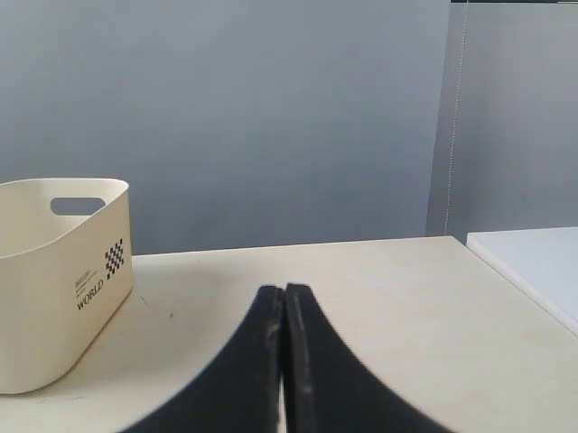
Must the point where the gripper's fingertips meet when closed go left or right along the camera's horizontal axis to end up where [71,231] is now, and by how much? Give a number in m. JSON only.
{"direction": "left", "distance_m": 0.207}

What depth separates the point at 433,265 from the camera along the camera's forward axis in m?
0.634

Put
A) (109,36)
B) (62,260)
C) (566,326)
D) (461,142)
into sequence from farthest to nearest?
1. (461,142)
2. (109,36)
3. (566,326)
4. (62,260)

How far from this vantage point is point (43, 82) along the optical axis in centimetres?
89.7

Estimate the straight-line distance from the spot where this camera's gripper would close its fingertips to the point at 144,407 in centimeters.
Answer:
34.5

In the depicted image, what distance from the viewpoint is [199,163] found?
97.4cm

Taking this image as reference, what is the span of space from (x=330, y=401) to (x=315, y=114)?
915 millimetres

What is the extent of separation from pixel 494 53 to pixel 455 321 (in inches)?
24.74

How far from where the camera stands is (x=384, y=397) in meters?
0.069

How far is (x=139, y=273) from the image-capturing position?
2.065 ft

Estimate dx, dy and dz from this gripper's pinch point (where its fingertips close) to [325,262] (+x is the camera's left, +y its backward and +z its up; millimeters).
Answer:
(-56, -530, -64)

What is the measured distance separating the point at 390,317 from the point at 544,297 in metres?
0.190

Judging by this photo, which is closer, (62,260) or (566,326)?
(62,260)

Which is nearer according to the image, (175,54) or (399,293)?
(399,293)

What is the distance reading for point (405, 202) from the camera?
3.415ft

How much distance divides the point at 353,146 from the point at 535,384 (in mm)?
645

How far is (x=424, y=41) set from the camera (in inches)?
36.42

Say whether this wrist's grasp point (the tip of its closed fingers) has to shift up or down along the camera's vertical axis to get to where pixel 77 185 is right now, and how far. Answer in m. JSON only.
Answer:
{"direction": "up", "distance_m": 0.047}

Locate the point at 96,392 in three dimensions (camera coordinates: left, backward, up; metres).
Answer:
(0.178, -0.418, -0.183)

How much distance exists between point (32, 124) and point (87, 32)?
0.739 ft

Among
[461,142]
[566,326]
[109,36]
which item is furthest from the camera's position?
[461,142]

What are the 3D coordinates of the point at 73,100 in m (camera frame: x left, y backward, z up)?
(0.435, -0.912, 0.195)

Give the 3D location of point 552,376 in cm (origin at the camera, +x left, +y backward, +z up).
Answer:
(-25.0, -42.4, -17.0)

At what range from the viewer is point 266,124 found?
95.5 centimetres

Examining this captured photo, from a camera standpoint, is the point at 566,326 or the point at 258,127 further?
the point at 258,127

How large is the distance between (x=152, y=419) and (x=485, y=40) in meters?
1.017

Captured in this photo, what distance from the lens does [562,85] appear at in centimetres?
80.0
